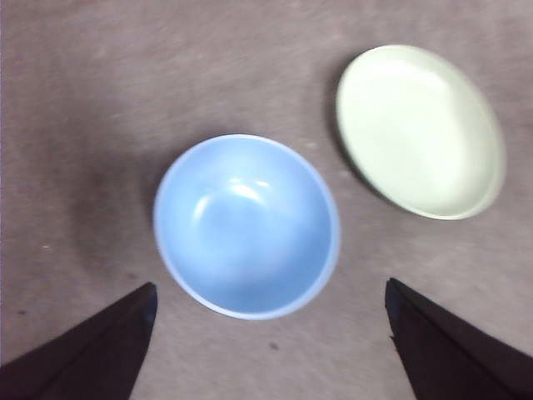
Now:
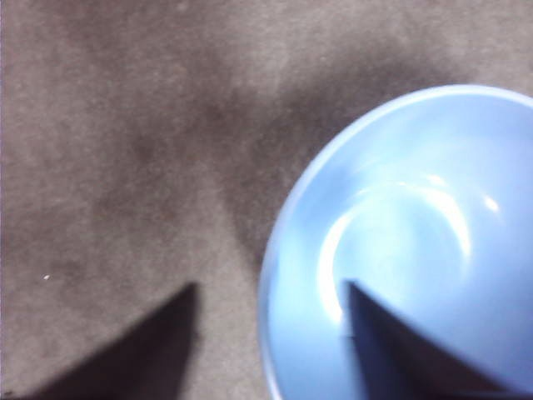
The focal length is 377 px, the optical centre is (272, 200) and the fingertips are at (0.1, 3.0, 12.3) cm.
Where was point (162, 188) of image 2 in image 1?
[108, 200]
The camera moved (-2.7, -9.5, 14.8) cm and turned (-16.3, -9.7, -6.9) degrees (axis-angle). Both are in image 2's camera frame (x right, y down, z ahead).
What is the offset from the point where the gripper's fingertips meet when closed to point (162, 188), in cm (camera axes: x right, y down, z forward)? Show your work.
In image 1: (108, 200)
Lens distortion: small
Corrected for the turn = (108, 200) rotated by (16.3, 9.7, 6.9) degrees = (181, 77)
Disparity in y = 77 - 188 = -111 px
Pixels from centre = 77 - 200 = -123 px
Depth = (focal length * move down - pixels from centre * move ahead) / disparity = (377 * (-9.5) - (-123) * 14.8) / (-111) = (-3581.5 - (-1820.4)) / (-111) = -1761.1 / (-111) = 15.9 cm
Right of the camera = (x - centre x) * depth / focal length = (162 - 272) * 15.9 / 377 = -4.6 cm
Down from the camera = (y - centre y) * depth / focal length = (188 - 200) * 15.9 / 377 = -0.5 cm
From the fingertips = (right, down, depth) - fingertips = (-4.6, -0.5, 15.9) - (0.1, 3.0, 12.3) = (-4.7, -3.5, 3.6) cm
Between the fingers? no
